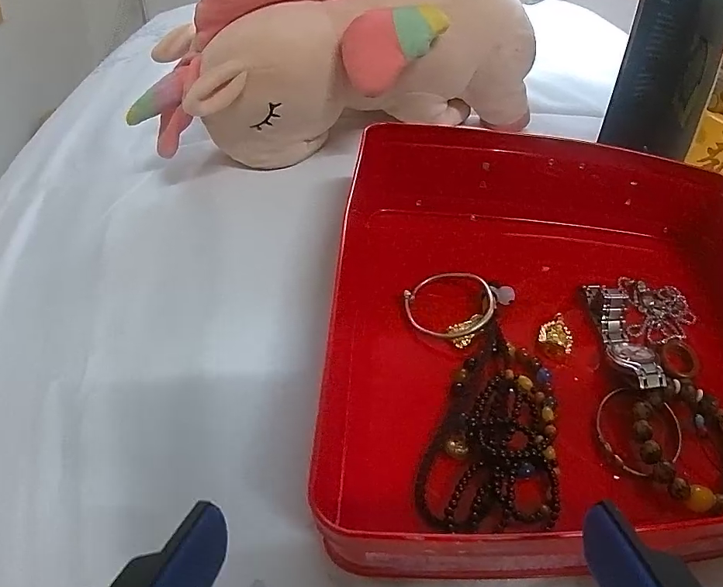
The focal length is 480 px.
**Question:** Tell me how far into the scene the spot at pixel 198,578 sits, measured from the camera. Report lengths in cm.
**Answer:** 8.7cm.

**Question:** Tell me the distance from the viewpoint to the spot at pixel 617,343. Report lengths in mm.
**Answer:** 231mm.

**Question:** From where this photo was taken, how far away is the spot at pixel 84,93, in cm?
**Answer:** 56.4cm.

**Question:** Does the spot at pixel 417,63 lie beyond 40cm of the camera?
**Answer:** No.

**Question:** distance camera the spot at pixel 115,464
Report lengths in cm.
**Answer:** 20.1cm.

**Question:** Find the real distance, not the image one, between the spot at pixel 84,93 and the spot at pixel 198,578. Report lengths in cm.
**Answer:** 70.2cm.

